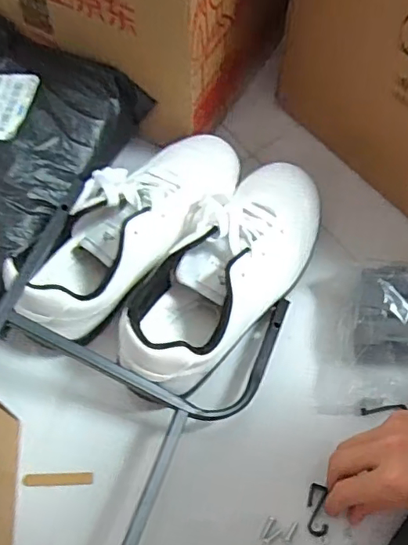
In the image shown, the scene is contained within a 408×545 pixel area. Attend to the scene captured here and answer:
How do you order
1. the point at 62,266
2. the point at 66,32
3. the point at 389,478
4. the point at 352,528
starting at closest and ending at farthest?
1. the point at 389,478
2. the point at 352,528
3. the point at 62,266
4. the point at 66,32

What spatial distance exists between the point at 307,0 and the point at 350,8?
63 mm

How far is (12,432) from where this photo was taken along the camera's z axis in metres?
0.452

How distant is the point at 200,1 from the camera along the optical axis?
0.486 metres

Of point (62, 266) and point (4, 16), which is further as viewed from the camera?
point (4, 16)

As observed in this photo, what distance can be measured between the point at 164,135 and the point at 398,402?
35.7cm

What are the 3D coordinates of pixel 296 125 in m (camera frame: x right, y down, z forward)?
(0.104, -0.158, 0.652)

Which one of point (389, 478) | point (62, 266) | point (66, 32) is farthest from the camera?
point (66, 32)

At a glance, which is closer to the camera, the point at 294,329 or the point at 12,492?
the point at 12,492

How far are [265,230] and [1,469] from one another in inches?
12.33

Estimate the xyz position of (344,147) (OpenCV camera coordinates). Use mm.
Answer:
(146, -123, 599)

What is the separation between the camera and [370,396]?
1.508 feet

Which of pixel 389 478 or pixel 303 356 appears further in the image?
pixel 303 356

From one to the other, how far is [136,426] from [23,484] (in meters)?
0.110

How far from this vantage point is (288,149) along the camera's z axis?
616 millimetres

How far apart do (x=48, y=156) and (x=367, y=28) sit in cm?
29.9

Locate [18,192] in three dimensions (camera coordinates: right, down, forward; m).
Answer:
(-0.169, -0.068, 0.504)

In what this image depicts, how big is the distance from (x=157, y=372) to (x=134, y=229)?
0.124 m

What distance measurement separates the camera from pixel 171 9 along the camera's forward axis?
1.625ft

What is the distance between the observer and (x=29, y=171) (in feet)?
1.680

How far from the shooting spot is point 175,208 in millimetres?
501

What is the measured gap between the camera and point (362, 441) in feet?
1.269

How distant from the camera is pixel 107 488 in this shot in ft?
1.417
